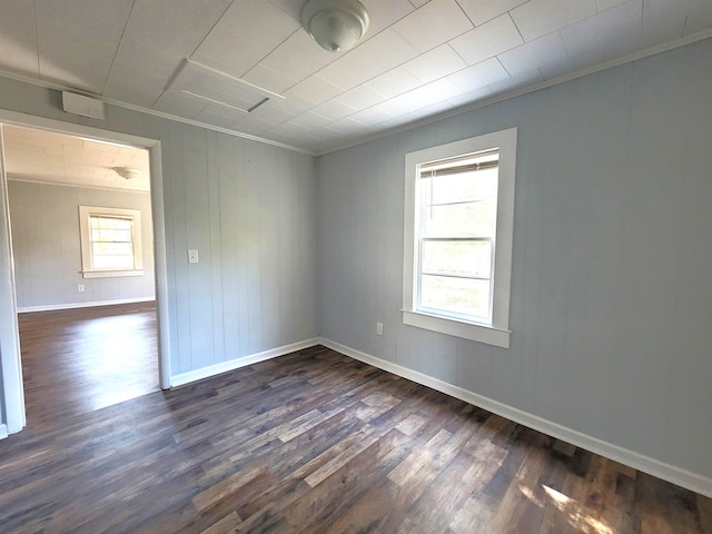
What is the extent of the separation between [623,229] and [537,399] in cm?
129

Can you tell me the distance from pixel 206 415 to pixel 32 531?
103 centimetres

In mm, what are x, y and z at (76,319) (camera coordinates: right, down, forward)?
(-4891, 924, 5312)

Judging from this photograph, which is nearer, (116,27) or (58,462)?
(116,27)

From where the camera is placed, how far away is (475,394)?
2545 mm

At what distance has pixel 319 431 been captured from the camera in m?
2.20

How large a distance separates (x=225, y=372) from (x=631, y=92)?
3.92 meters

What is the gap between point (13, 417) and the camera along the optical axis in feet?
7.06

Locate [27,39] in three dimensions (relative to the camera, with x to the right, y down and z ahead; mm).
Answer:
(-1809, -1252, 1673)

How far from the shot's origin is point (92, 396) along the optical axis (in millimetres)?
2680

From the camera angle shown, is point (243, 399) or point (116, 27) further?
point (243, 399)

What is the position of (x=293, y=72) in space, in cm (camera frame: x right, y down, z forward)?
(-41, -128, 200)

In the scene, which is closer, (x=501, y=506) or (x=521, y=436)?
(x=501, y=506)

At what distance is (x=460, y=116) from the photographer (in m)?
2.55

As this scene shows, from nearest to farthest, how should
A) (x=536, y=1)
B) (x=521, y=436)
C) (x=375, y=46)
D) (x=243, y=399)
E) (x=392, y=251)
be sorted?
(x=536, y=1), (x=375, y=46), (x=521, y=436), (x=243, y=399), (x=392, y=251)

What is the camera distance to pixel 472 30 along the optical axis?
1.58 metres

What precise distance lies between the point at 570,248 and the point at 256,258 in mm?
2909

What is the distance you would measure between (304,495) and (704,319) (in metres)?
2.35

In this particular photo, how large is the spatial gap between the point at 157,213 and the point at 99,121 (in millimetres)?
778

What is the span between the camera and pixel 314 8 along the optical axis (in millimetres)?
1405

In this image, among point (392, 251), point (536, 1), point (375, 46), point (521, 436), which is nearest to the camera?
point (536, 1)

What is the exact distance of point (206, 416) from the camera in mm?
2373

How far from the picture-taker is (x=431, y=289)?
2.91 m
